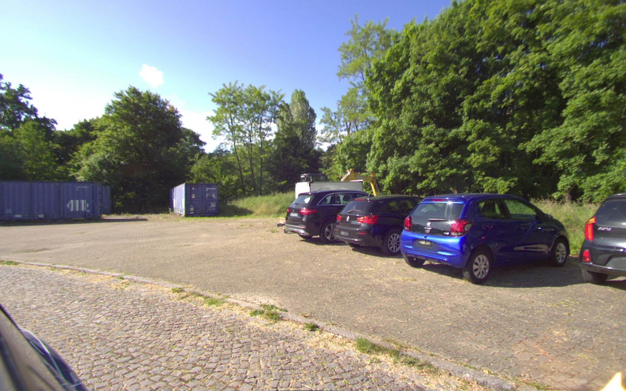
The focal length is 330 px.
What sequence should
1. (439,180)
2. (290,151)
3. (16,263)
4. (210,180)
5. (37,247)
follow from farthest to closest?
(210,180), (290,151), (439,180), (37,247), (16,263)

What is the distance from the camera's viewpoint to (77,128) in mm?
63343

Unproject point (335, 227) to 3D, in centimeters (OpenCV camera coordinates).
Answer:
(72, 83, 839)

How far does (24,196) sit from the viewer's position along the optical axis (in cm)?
2039

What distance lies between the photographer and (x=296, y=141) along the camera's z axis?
4401 centimetres

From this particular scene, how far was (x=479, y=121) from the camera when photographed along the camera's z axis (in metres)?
23.1

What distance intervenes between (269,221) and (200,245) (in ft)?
34.9

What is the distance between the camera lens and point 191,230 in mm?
16713

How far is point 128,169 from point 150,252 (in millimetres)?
29358

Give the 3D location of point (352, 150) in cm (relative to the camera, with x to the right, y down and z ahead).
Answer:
(397, -385, 2914)

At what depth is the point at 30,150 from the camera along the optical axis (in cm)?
4059

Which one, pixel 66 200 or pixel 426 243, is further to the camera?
pixel 66 200

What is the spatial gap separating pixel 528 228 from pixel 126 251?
10505mm

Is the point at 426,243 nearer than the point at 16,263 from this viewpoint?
Yes

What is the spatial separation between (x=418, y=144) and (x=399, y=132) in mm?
2163

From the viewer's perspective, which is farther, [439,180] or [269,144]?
[269,144]

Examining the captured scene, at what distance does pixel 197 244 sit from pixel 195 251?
1958mm

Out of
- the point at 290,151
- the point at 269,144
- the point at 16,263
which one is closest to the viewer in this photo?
the point at 16,263

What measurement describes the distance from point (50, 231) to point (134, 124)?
24401 mm

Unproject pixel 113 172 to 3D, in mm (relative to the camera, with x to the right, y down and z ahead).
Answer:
(-20631, -2281, 34415)

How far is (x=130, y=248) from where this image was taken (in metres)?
10.7

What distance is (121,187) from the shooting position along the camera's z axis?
35424 millimetres

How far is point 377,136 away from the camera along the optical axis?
25.1 m
